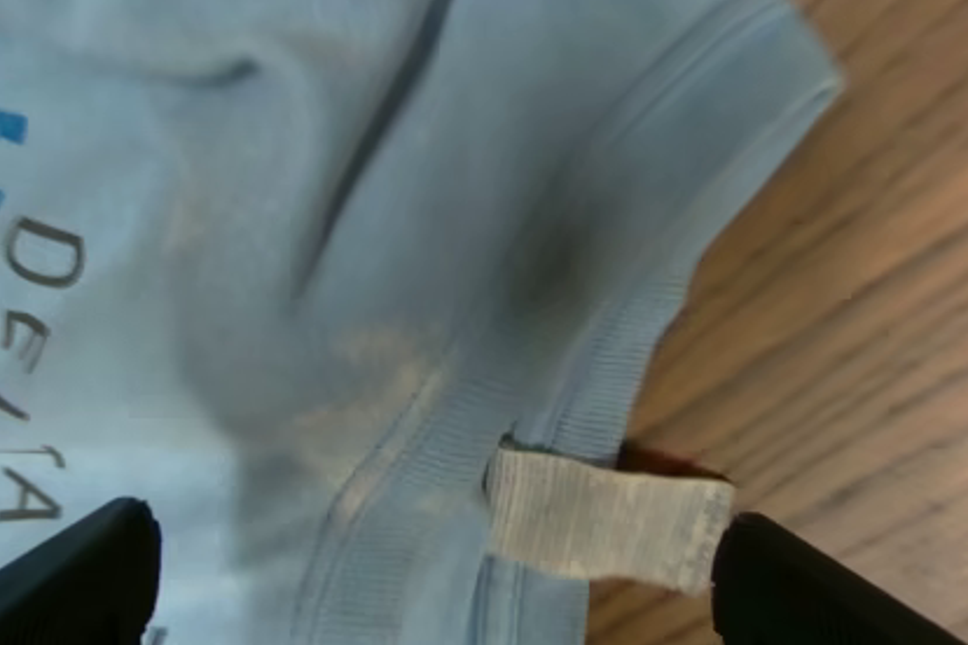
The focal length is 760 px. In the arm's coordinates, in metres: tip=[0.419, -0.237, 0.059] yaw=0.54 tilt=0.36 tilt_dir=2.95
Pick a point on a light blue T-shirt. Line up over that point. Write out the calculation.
Light blue T-shirt: pixel (234, 155)
Where the gripper would land: (515, 384)
Offset right in the picture ~ -0.053 m
Offset up in the picture ~ 0.044 m
Picture right, in the arm's axes = (cos(yaw), sin(yaw)) = (cos(0.54), sin(0.54)) = (0.858, 0.514)
Picture up, in the arm's axes = (-sin(yaw), cos(yaw)) = (-0.514, 0.858)
Move = offset right * picture right + offset up * picture up = -0.053 * (0.858, 0.514) + 0.044 * (-0.514, 0.858) = (-0.068, 0.011) m
New position = tip + move = (0.419, -0.237) + (-0.068, 0.011) = (0.351, -0.226) m
Length of the move = sqrt((-0.068)**2 + 0.011**2) = 0.069 m
Lined up before moving (within 0.02 m)? 0.069 >= 0.02, so no
